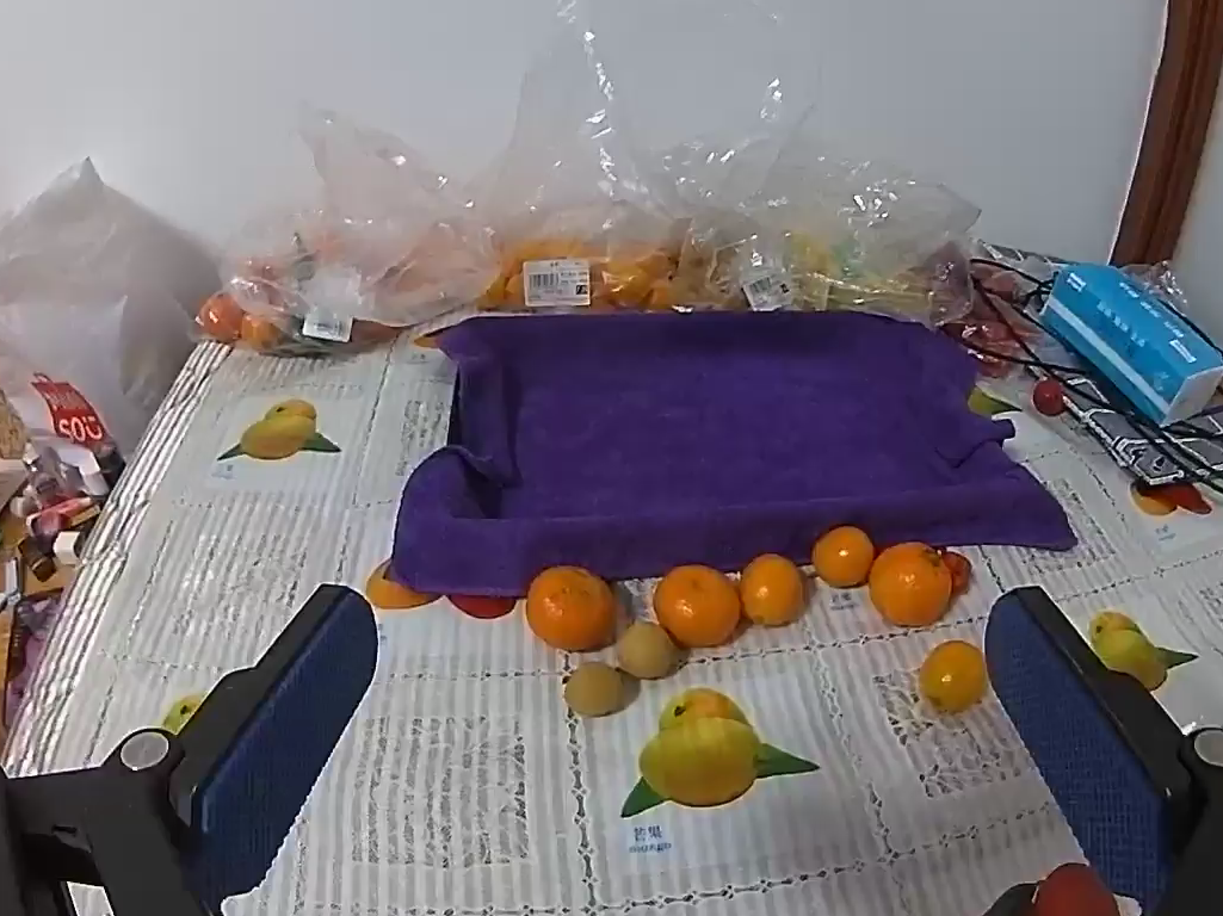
Left or right: which direction should I push the blue box located at (x=1149, y=354) to close its gap with the photo's centre line?
Answer:
left
Viewed in portrait after an anticlockwise quarter-turn, does the blue box located at (x=1149, y=354) lie toward the bottom or top?
Answer:
top
